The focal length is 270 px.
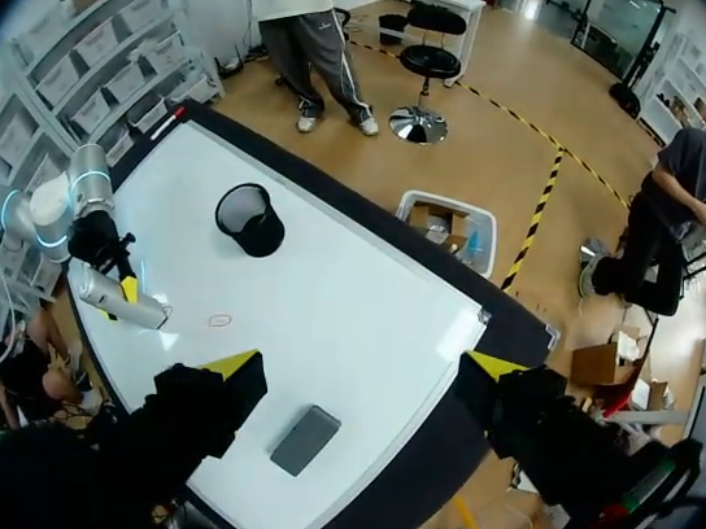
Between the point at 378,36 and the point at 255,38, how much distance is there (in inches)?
49.52

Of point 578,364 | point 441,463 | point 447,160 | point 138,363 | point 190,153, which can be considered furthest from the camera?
point 447,160

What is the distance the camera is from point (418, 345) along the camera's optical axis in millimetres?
390

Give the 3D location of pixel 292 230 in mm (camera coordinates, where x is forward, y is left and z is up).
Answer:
(461, 104, 59)

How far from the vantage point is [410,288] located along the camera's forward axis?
16.51 inches

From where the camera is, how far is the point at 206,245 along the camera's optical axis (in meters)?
0.458

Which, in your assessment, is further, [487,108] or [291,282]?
[487,108]

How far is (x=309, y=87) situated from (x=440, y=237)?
114.1 cm

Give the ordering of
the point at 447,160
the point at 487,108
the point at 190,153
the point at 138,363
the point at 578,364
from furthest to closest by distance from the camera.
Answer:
the point at 487,108 > the point at 447,160 > the point at 578,364 > the point at 190,153 > the point at 138,363

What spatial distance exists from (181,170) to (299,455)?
63.2 cm

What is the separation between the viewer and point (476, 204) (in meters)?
1.358

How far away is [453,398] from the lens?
14.15 inches

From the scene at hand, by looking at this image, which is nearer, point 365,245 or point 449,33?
point 365,245

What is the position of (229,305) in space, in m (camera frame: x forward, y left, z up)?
(0.420, 0.207, -0.069)

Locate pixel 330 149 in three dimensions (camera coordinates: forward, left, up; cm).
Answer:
(151.5, 13.6, 67.9)

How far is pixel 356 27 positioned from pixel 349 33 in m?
0.156

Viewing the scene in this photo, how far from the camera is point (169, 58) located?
3.767ft

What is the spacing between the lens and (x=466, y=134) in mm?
1534

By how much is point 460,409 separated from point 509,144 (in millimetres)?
1786

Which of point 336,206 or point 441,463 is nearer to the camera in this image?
point 441,463

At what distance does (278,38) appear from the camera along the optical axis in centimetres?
94.0

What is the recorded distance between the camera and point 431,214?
1061 millimetres

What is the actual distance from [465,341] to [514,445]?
0.359 meters
